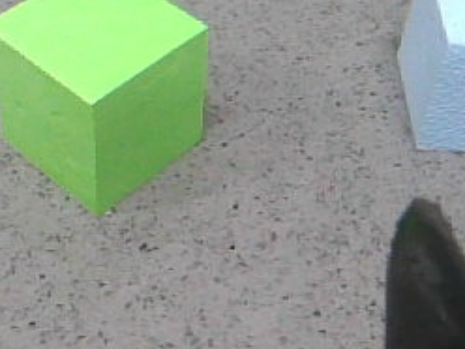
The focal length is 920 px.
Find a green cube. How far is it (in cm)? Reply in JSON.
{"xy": [96, 60], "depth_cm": 32.6}
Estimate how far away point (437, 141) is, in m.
0.380
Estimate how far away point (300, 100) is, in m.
0.404
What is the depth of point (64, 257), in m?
0.341
